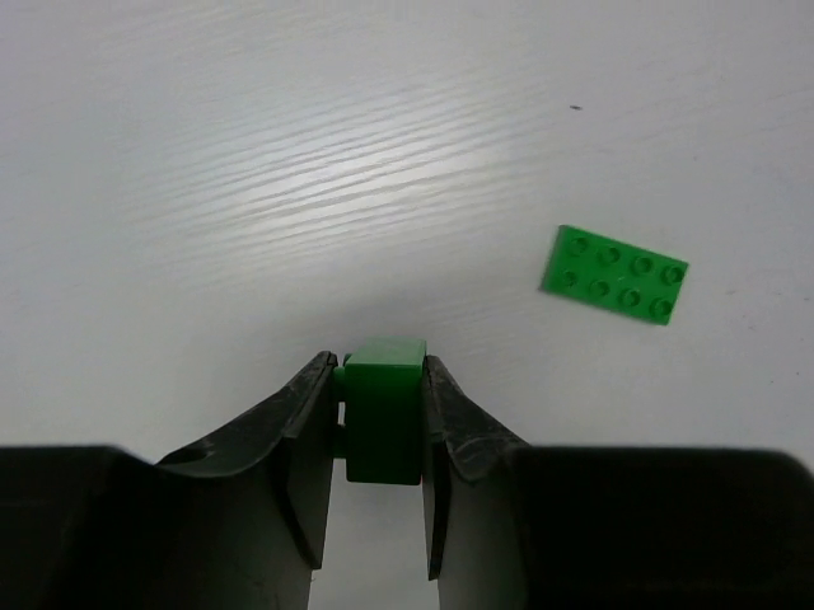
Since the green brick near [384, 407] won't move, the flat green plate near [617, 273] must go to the left in the image to meet it.
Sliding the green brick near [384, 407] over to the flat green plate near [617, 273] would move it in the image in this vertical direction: up.
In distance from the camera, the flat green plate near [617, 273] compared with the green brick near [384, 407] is farther.
